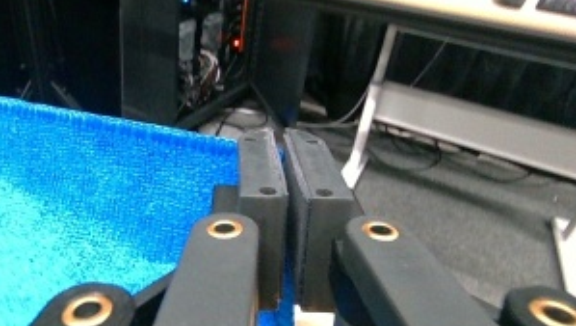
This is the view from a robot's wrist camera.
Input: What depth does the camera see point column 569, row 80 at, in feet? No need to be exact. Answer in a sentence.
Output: From where the picture was taken, point column 569, row 80 is about 5 ft away.
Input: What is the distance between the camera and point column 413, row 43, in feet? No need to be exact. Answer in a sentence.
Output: The range from the camera to point column 413, row 43 is 5 ft.
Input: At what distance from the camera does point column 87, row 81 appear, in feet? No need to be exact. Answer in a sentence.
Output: Point column 87, row 81 appears at a camera distance of 5 ft.
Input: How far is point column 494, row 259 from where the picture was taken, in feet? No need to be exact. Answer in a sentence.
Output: In camera coordinates, point column 494, row 259 has a depth of 5 ft.
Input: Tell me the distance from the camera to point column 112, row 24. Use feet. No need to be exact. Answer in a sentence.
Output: From the look of it, point column 112, row 24 is 4 ft from the camera.
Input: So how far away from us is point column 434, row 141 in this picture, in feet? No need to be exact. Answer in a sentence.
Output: Point column 434, row 141 is at a depth of 6 ft.
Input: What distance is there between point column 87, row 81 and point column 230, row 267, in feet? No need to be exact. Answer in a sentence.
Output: distance from point column 87, row 81 to point column 230, row 267 is roughly 5 ft
